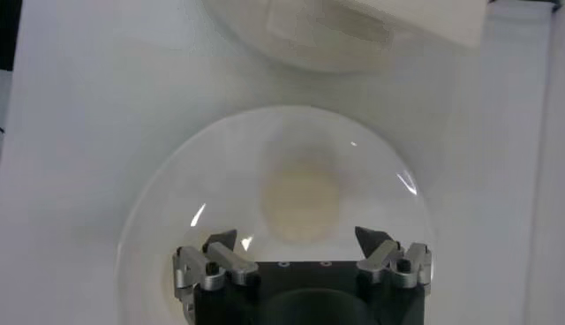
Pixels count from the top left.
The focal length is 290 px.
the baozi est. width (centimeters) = 8.0
